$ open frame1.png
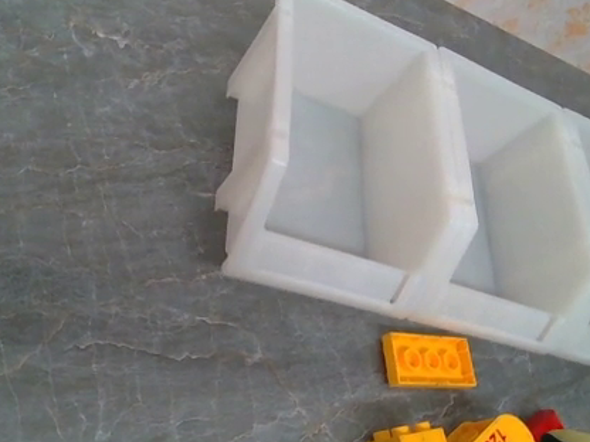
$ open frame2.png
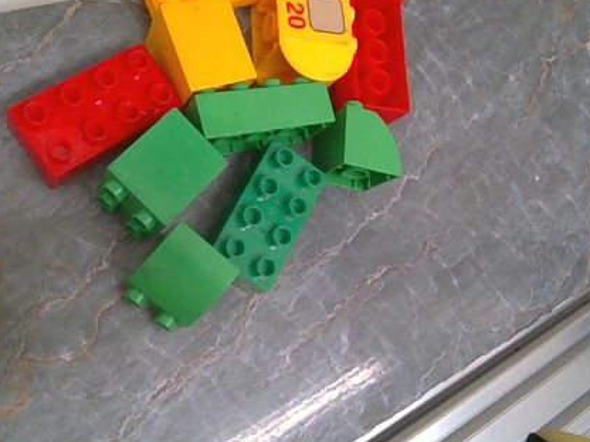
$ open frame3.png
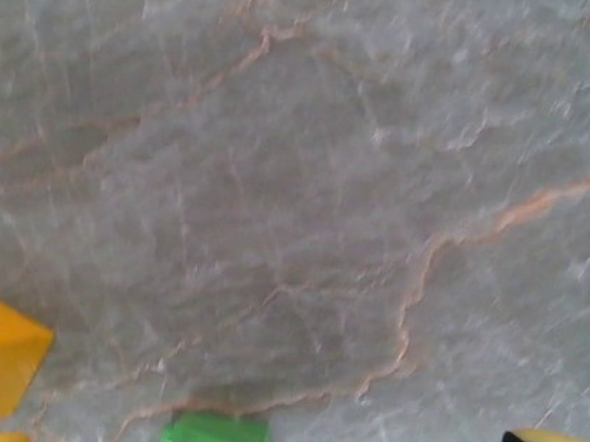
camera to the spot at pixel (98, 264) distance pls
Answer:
Around 19.0 centimeters.
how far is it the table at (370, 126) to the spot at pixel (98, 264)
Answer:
Around 10.6 centimeters.
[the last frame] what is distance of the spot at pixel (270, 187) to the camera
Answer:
Around 19.4 centimeters.
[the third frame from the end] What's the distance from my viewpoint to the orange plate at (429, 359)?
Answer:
Around 35.6 centimeters.
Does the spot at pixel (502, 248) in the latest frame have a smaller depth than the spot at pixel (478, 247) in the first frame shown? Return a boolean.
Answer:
True
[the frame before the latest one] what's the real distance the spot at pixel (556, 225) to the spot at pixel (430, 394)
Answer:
Around 14.1 centimeters.
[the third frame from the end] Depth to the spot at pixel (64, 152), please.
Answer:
Around 30.2 centimeters.
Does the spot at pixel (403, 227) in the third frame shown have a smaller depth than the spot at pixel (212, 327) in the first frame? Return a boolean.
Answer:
True
